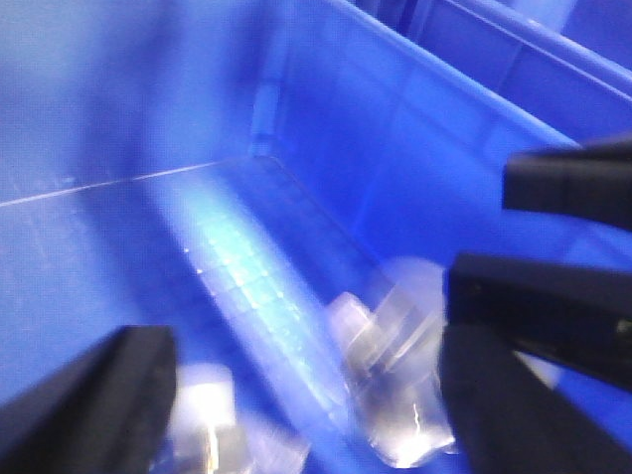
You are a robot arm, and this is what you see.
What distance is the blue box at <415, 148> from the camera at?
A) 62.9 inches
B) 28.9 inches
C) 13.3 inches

C

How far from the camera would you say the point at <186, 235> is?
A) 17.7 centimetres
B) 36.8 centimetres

B

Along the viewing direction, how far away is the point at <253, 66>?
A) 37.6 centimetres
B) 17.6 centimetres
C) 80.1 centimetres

A

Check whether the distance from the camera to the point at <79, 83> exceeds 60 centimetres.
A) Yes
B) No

B

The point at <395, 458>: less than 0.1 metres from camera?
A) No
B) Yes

A

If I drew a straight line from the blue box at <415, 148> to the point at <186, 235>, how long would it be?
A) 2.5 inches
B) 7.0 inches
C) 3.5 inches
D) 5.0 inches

B

